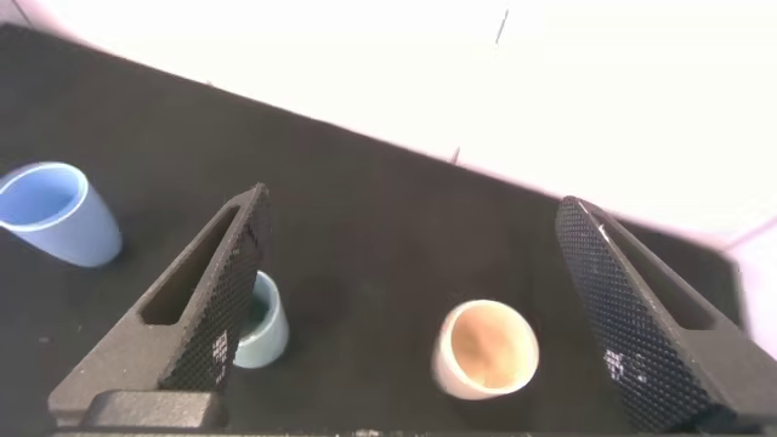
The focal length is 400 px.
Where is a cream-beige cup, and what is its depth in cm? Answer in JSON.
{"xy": [487, 350], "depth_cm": 39.9}
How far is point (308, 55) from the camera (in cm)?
51.3
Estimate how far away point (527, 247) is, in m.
0.51
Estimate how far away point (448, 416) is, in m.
0.40
